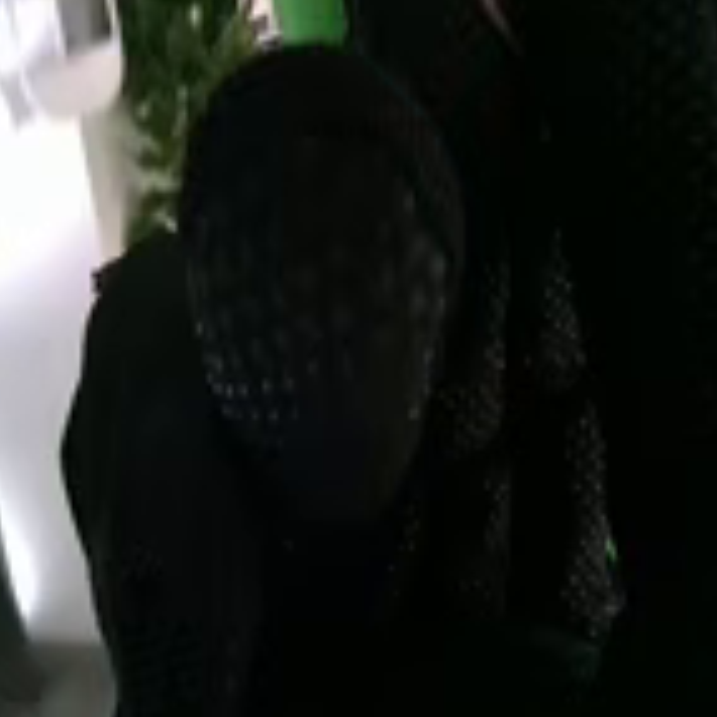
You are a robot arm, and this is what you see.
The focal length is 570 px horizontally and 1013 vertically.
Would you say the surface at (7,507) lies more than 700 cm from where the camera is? no
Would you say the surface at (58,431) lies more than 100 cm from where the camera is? yes
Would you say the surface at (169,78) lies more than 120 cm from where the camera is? yes
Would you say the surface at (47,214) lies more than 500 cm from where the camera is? no
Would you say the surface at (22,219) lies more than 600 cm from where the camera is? no
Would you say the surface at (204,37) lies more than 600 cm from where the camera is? no
